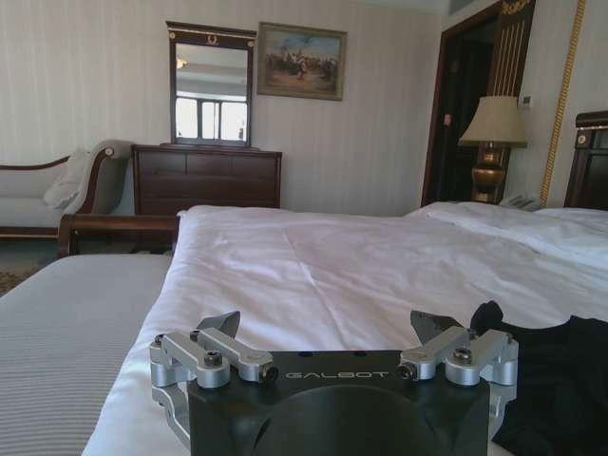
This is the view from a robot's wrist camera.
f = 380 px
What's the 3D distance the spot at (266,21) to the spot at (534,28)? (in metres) 2.09 meters
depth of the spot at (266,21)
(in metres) 3.27 meters
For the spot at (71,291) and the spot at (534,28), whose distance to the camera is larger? the spot at (534,28)
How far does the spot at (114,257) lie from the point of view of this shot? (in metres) 1.41 meters
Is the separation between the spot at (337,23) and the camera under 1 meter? nope
